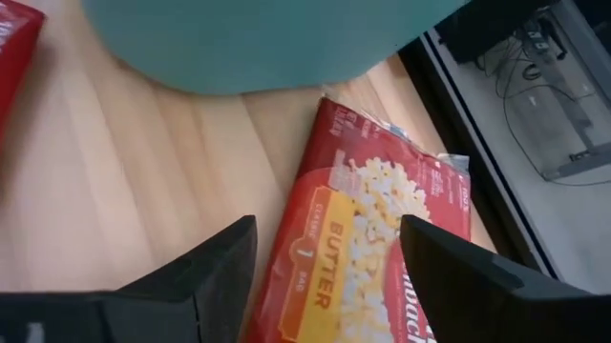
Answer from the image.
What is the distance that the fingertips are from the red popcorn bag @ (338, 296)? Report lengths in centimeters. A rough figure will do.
3 cm
